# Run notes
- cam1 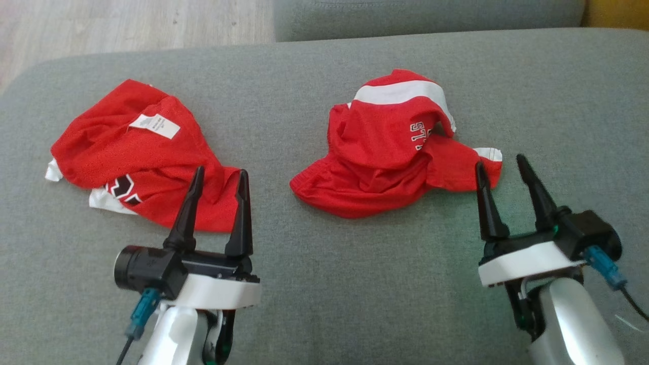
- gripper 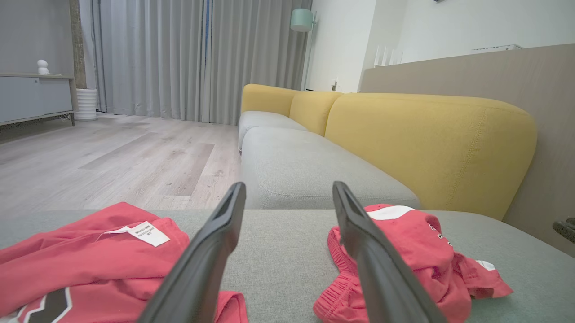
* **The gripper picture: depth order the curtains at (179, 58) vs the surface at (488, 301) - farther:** The curtains at (179, 58)
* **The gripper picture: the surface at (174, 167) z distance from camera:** 151 cm
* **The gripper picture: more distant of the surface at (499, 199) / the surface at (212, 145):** The surface at (212, 145)
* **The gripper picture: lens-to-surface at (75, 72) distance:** 229 cm
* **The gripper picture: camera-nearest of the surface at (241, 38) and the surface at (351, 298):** The surface at (351, 298)
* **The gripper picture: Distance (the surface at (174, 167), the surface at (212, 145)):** 71 cm
